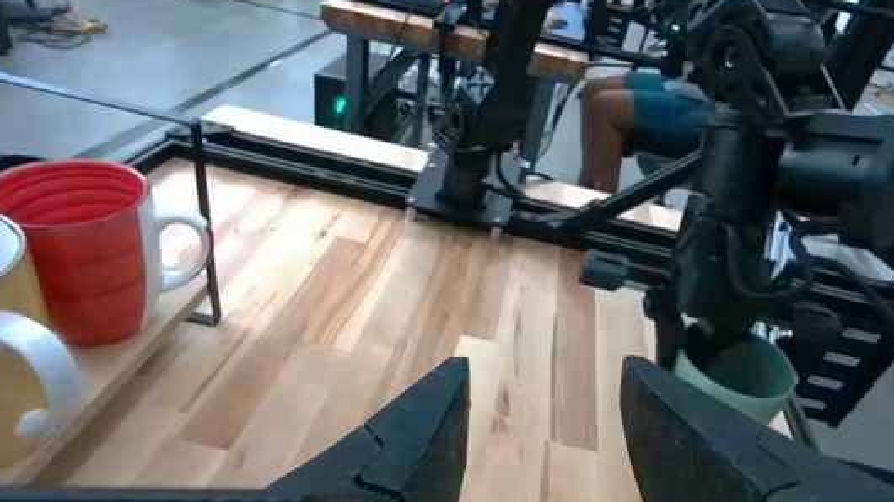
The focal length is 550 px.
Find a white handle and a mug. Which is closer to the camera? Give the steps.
White handle: at (5, 331), depth ≈ 24.0 cm
Mug: at (78, 201), depth ≈ 36.4 cm
Comparison: 24.0 < 36.4
Closer to the camera: white handle
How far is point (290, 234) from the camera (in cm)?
60.2
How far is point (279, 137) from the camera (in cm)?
76.1
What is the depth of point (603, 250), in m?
0.690
